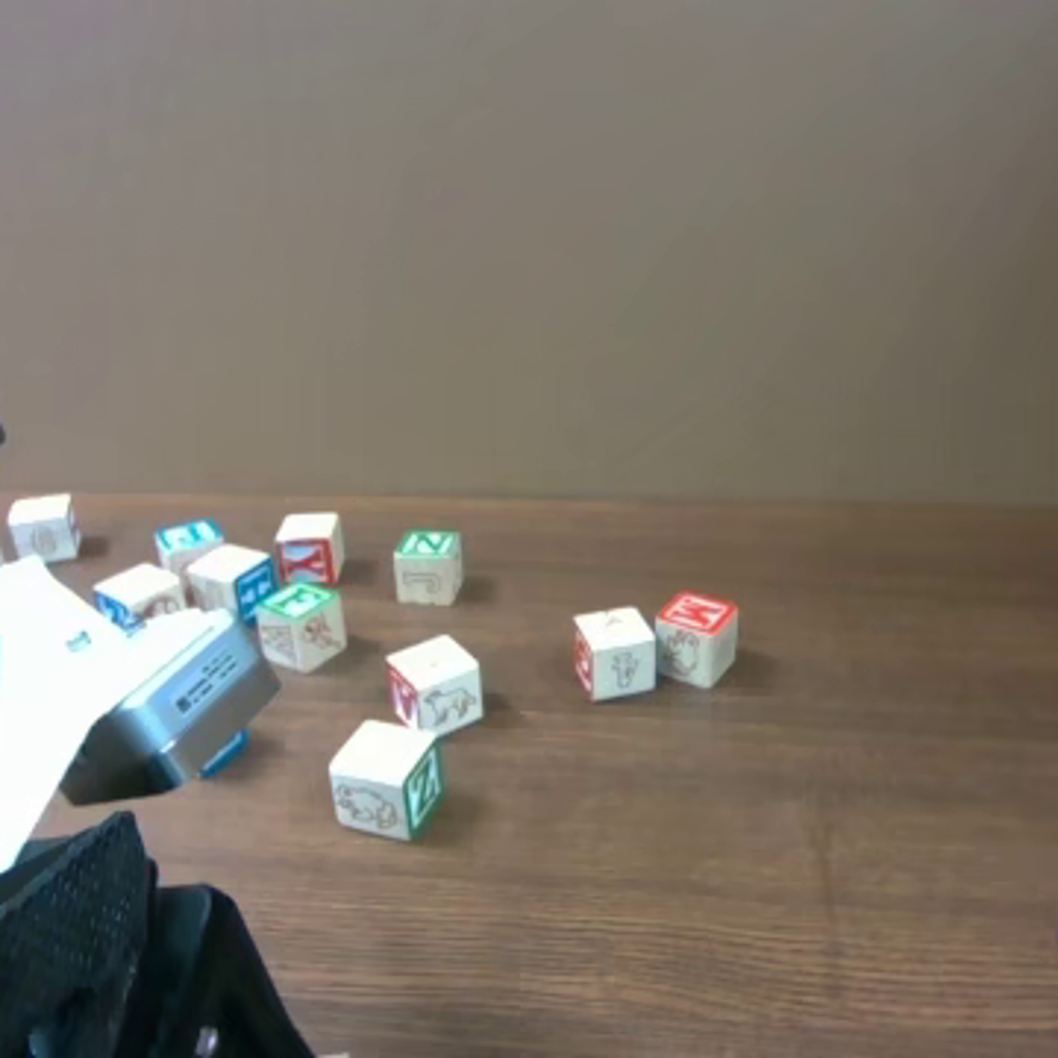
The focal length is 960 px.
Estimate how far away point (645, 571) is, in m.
0.542
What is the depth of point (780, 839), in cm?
35.4
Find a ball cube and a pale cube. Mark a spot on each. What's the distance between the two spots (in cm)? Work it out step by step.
Ball cube: pixel (695, 627), depth ≈ 43.3 cm
Pale cube: pixel (298, 615), depth ≈ 44.1 cm
Difference across the image ≈ 18.3 cm
Depth difference = 44.1 − 43.3 = 0.8 cm
Straight-line distance = √(difference across the image² + depth difference²) = √(18.3² + 0.8²) = 18.3 cm
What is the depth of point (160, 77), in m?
0.534
